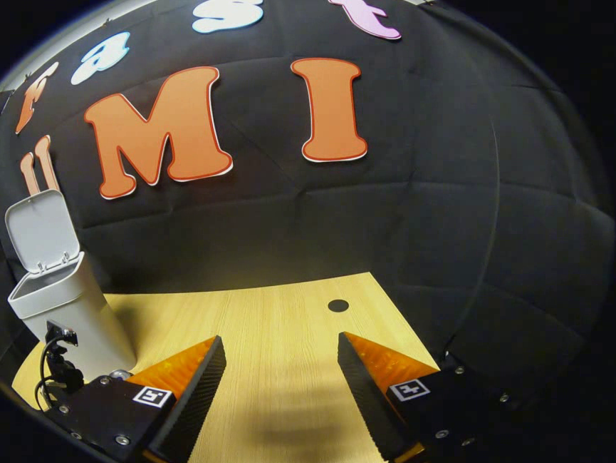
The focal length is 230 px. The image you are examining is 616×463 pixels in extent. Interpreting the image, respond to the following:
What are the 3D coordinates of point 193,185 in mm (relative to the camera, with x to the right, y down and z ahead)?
(-276, -132, 497)

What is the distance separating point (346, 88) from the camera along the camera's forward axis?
454 mm

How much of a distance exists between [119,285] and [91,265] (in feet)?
0.437

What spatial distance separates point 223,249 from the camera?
0.594 m

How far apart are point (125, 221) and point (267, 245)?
0.424 meters

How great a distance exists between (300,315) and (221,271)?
0.276m

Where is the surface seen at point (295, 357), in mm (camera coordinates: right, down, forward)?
(-17, 294, 406)

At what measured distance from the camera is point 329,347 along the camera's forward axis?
43.0cm

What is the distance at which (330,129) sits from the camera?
49.9cm

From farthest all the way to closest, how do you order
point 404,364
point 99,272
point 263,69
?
point 99,272
point 263,69
point 404,364

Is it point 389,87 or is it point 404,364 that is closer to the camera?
point 404,364

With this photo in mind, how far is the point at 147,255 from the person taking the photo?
0.556m

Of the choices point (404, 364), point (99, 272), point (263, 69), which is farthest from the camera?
point (99, 272)

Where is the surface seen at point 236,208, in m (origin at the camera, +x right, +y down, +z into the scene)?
(-0.179, -0.066, 0.549)

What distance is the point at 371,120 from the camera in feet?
1.648

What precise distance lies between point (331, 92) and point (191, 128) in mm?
346

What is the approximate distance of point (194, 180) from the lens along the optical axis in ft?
1.619

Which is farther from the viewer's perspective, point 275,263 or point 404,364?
point 275,263

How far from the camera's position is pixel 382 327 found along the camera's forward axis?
475mm

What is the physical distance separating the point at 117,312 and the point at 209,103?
772 millimetres

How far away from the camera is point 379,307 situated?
0.548 m

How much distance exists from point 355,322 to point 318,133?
20.31 inches

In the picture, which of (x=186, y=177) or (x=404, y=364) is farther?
(x=186, y=177)
